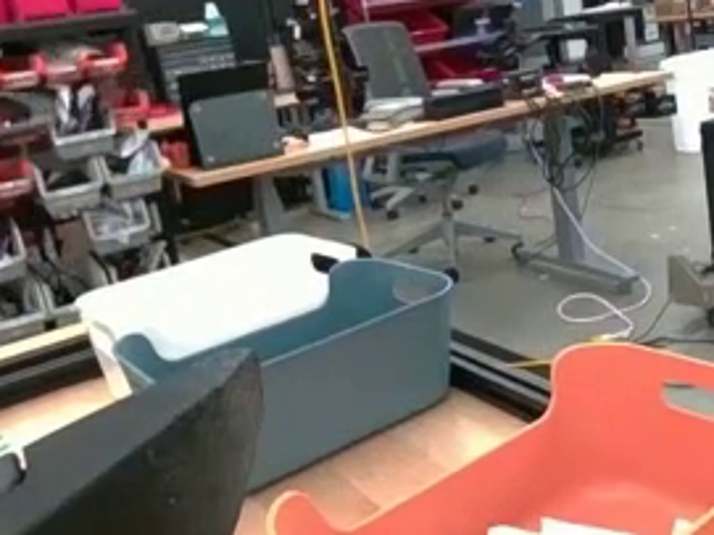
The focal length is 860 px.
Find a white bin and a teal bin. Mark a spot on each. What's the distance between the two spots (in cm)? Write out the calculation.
White bin: at (227, 293), depth ≈ 69.3 cm
Teal bin: at (357, 357), depth ≈ 52.3 cm
Gap in the image plane ≈ 13.3 cm
Depth gap = 69.3 - 52.3 = 17.0 cm
Distance = √(gap in the image plane² + depth gap²) = √(13.3² + 17.0²) = 21.6 cm
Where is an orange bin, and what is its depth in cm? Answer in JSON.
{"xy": [631, 465], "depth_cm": 43.6}
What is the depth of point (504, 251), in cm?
360.0
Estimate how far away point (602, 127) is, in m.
4.594
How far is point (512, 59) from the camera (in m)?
3.364
